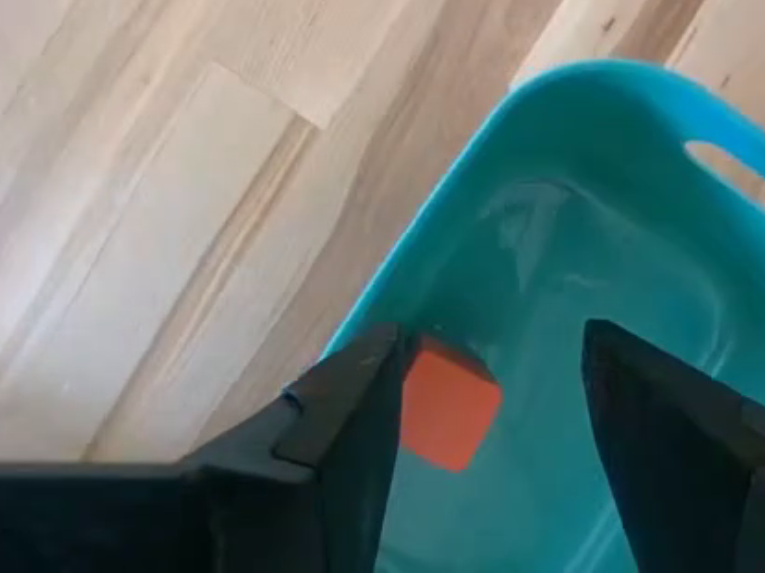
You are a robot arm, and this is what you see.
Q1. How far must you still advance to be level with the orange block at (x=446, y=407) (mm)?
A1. 56 millimetres.

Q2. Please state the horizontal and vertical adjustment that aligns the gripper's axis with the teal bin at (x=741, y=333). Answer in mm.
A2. Right 98 millimetres, then down 51 millimetres.

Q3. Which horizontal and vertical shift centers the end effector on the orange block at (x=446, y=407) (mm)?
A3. Left 11 millimetres, then down 52 millimetres.

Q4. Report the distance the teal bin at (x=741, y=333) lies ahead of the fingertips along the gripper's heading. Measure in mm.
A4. 101 millimetres.

